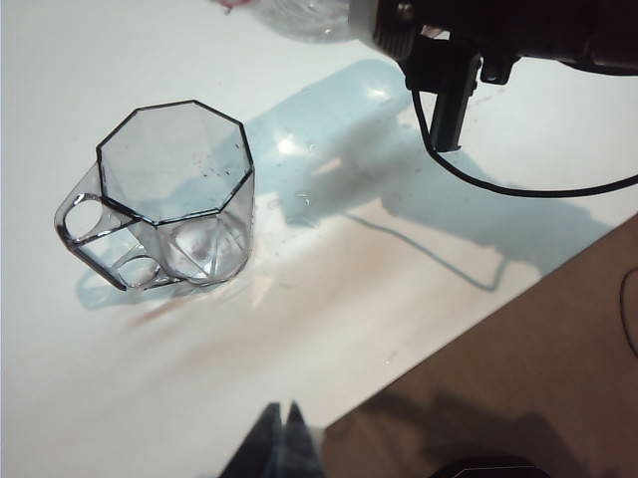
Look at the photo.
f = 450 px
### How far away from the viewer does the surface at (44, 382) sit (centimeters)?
The camera is 27.8 centimeters from the surface at (44, 382).

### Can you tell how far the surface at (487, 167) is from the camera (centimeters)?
I'd estimate 38.2 centimeters.

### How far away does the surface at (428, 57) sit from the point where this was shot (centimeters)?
The camera is 25.8 centimeters from the surface at (428, 57).

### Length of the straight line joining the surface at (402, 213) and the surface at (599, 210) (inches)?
approx 6.4 inches

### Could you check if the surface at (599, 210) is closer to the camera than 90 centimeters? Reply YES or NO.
YES

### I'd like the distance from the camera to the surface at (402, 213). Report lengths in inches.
Roughly 14.0 inches from the viewpoint.

